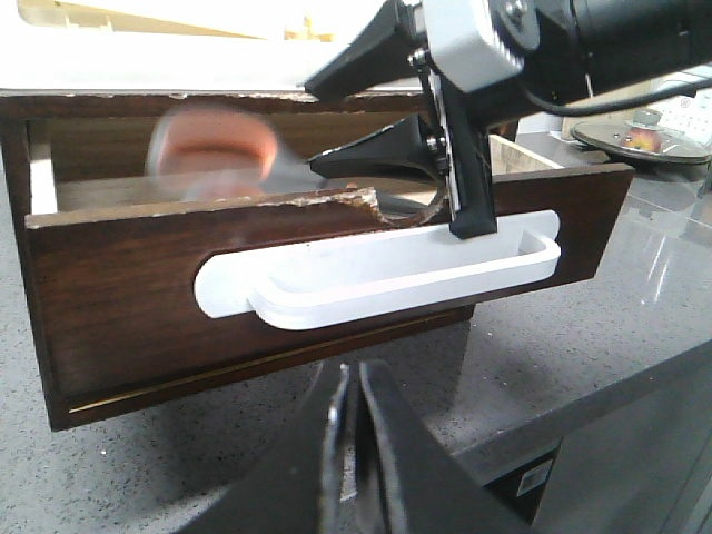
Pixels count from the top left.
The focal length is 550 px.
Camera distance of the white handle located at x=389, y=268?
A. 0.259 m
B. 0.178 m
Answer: A. 0.259 m
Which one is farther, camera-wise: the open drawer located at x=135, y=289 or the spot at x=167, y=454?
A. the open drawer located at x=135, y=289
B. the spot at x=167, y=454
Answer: B. the spot at x=167, y=454
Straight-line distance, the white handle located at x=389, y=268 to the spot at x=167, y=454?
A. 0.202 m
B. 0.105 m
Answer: A. 0.202 m
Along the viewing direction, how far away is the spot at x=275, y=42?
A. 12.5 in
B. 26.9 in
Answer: A. 12.5 in
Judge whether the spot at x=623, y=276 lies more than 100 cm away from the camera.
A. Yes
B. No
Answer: B. No
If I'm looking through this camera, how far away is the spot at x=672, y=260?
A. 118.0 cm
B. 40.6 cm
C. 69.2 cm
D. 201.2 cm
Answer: C. 69.2 cm
